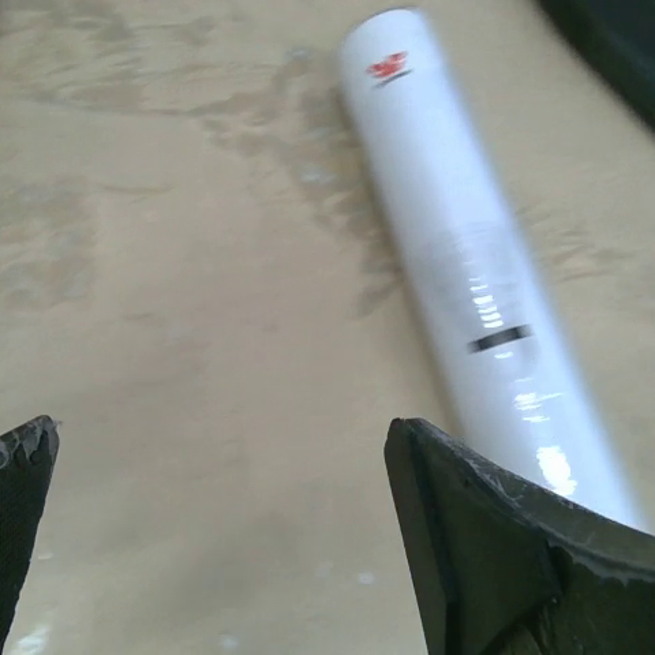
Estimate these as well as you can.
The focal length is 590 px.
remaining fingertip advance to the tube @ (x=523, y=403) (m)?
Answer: Something like 0.078 m.
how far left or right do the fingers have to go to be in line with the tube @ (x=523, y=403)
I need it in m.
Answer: 0.128 m to the right to line up with the tube @ (x=523, y=403).
